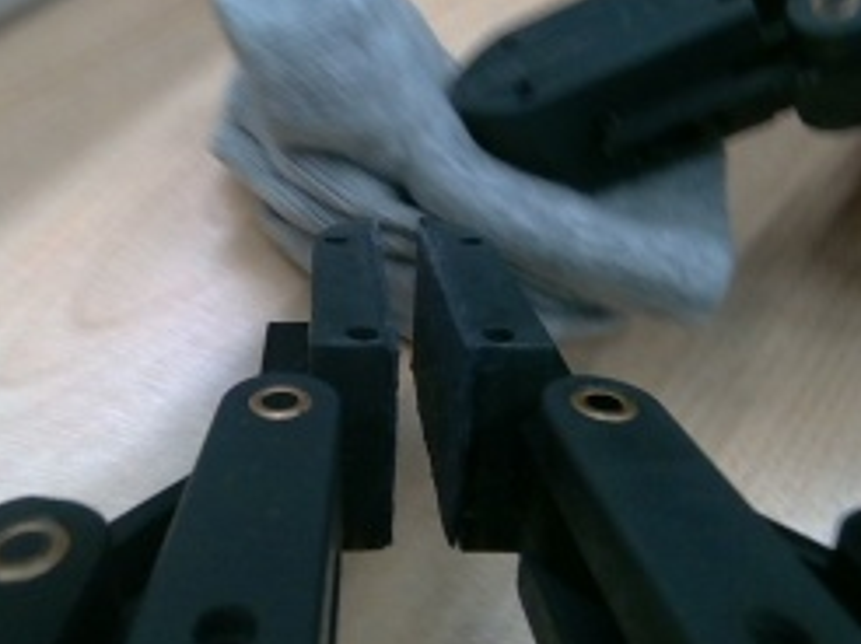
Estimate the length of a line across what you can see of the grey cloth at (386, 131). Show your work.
Real size ~ 7.0 cm
Endpoints: (226, 30), (678, 317)
Size in pixels = sqrt((678 - 226)**2 + (317 - 30)**2) = 535 px
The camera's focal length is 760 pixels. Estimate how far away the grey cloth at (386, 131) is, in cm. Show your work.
Depth = focal length * real size / size in pixels = 760 * 7.0 / 535 = 9.9 cm
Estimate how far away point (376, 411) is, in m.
0.063
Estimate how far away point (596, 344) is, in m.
0.126
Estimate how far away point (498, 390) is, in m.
0.061
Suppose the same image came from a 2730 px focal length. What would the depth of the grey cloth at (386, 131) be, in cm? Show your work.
Depth = focal length * real size / size in pixels = 2730 * 7.0 / 535 = 35.7 cm
